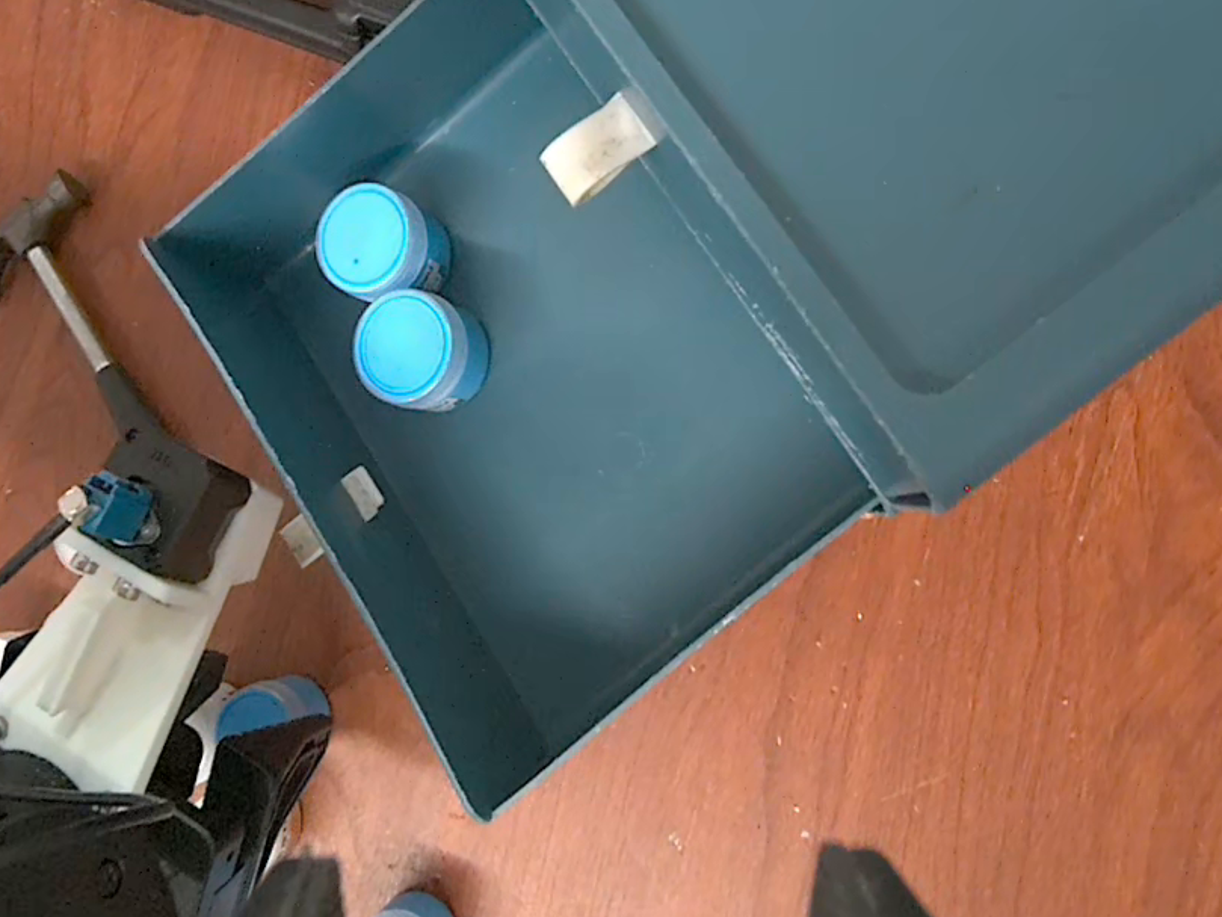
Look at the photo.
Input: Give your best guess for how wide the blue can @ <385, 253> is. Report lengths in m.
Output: 0.044 metres
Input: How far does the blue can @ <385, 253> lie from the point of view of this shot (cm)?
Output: 32.7 centimetres
